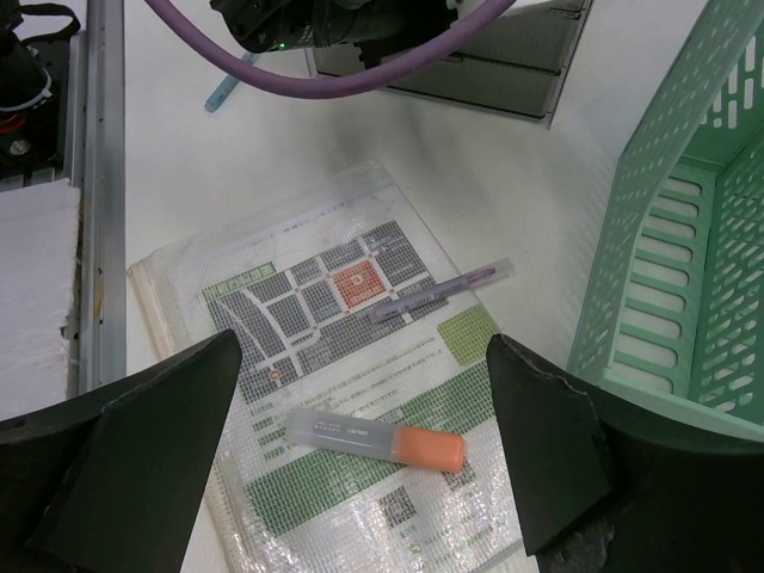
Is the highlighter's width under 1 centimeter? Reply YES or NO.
NO

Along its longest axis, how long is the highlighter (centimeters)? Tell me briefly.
I'd put the highlighter at 12.0 centimeters.

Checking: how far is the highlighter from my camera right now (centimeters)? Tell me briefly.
The depth is 30.6 centimeters.

